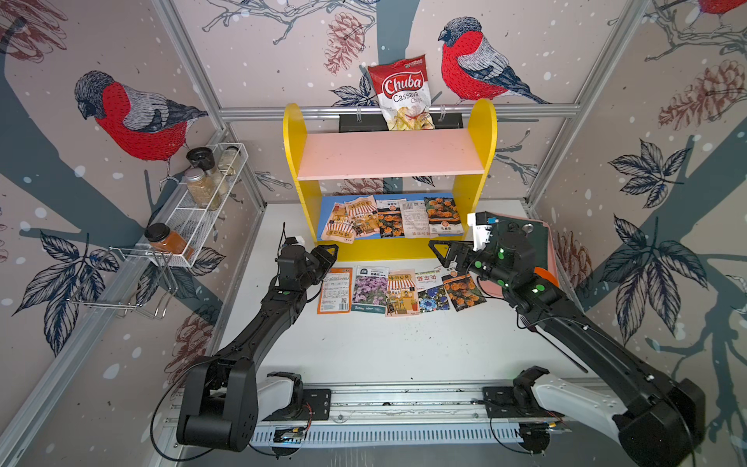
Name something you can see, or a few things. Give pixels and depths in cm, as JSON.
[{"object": "silver lid spice jar", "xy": [201, 189], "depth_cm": 72.5}, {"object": "white wire spice rack", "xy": [195, 208], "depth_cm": 78.6}]
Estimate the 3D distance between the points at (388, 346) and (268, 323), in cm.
43.0
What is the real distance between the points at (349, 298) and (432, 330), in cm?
28.7
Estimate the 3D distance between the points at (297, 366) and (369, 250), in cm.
44.7
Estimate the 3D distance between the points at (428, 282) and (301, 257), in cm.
48.6
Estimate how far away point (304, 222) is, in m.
0.871
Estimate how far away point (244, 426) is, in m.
0.413
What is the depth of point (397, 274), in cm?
100.4
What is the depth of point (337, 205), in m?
1.027
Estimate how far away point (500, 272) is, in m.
0.608
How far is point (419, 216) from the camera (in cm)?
98.4
